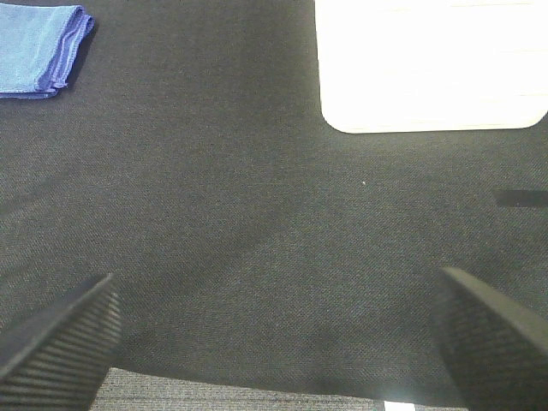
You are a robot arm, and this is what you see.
The spot at (428, 342) has a depth from the camera of 323 mm.
distance from the spot at (334, 246) to the spot at (428, 342) is roughly 102 mm
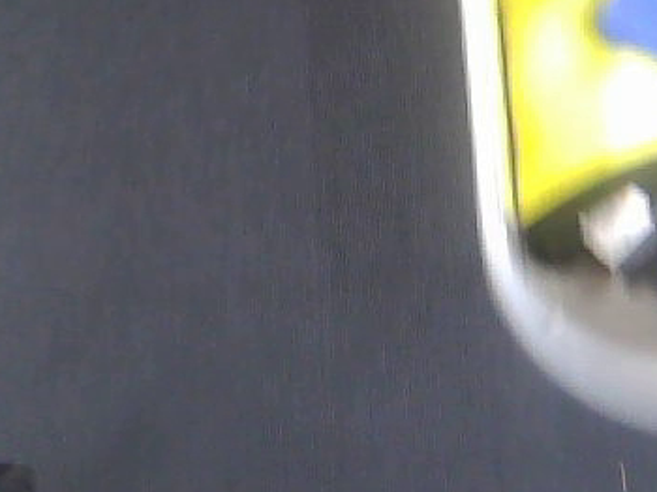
The spot at (179, 81) has a depth from the camera of 456 mm.
distance from the spot at (327, 169) to the spot at (318, 359) is roughly 88 mm
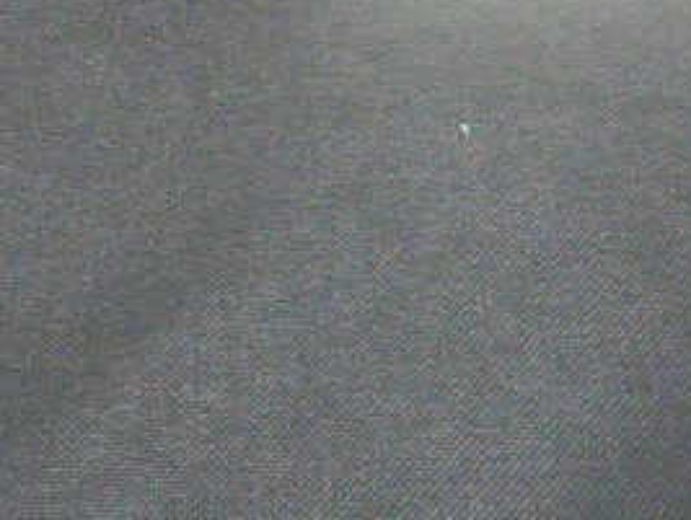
The spot at (208, 474) has a depth from the camera of 354 mm.
distance from the spot at (674, 6) to the spot at (208, 474) is roughly 216 mm
